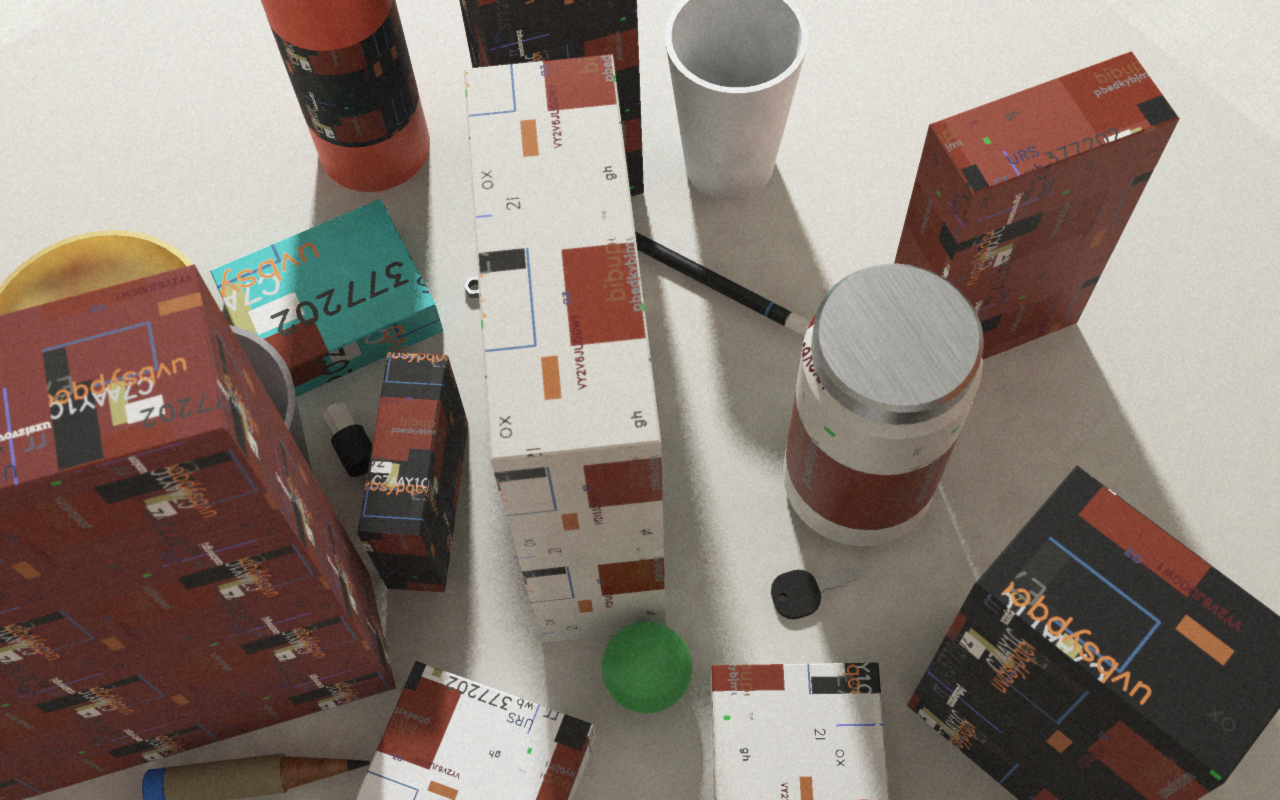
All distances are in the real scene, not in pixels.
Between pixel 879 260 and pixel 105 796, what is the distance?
0.447 m

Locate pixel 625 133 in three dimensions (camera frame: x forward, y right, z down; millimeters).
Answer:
(725, -7, -131)

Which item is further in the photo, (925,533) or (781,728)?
(925,533)

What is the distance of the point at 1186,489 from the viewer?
2.285 ft

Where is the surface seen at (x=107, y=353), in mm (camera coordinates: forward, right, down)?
(424, -153, -13)

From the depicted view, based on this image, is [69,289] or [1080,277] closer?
[1080,277]

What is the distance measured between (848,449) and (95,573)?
0.288m

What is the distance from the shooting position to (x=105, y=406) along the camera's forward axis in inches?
16.41

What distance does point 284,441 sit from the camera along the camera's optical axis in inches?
20.64

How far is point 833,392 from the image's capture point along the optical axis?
1.873 ft

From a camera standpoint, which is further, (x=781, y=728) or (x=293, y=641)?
(x=781, y=728)

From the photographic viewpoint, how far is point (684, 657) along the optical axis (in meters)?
0.634

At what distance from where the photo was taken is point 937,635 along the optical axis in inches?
26.31

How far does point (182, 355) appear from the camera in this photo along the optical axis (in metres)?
0.423

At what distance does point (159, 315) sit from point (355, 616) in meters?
0.195

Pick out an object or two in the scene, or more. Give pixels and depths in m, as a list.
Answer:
- marker (240,777): 0.631 m

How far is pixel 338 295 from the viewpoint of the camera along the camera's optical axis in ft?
2.368

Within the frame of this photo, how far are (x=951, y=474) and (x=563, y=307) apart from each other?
27.0 centimetres
